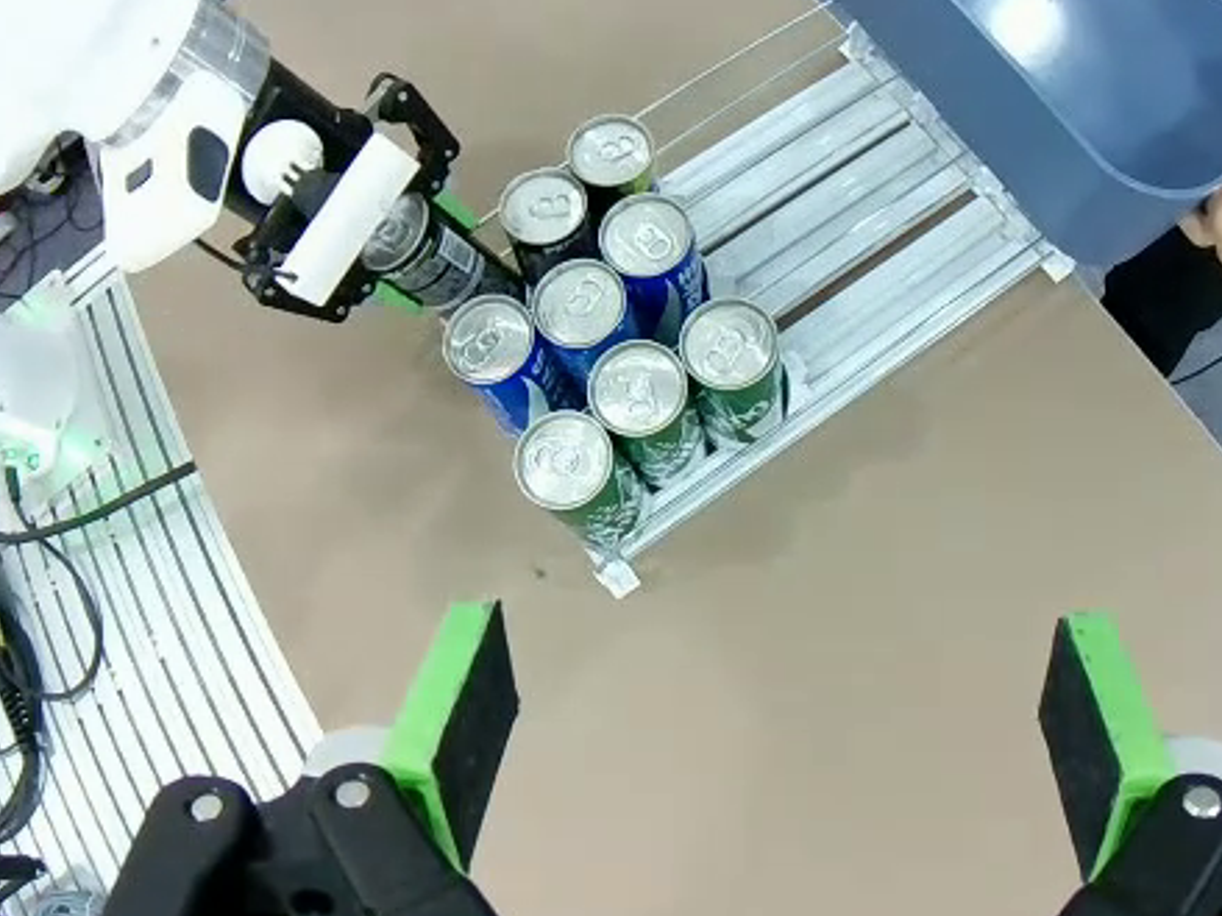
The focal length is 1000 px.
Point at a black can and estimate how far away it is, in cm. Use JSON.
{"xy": [424, 251], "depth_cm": 52.3}
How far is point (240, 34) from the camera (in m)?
0.40
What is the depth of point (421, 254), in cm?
52.3
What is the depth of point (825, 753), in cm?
57.4
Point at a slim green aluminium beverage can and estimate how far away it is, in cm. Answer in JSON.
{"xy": [727, 335], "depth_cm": 52.0}
